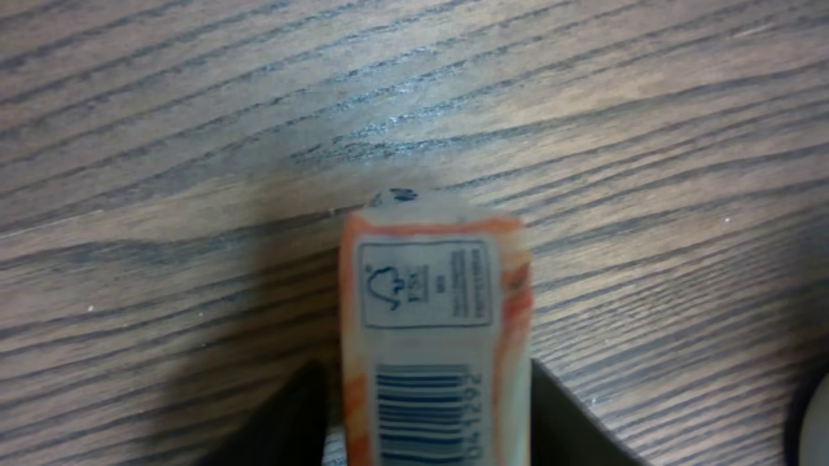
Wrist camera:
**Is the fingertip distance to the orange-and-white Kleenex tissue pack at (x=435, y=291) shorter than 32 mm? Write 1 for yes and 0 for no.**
0

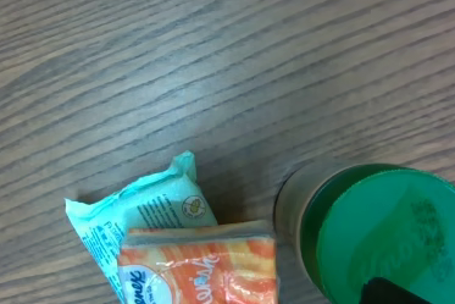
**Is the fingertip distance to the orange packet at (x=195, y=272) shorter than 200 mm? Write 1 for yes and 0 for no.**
1

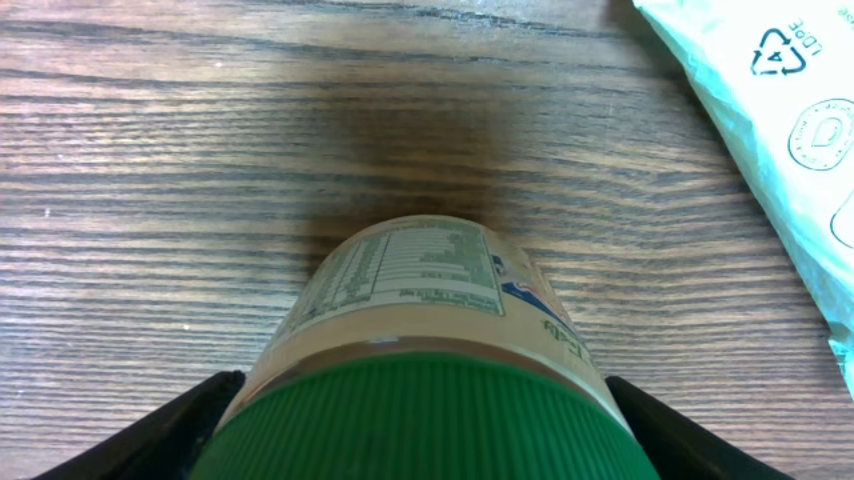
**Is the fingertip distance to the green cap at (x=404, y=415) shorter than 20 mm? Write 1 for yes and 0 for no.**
0

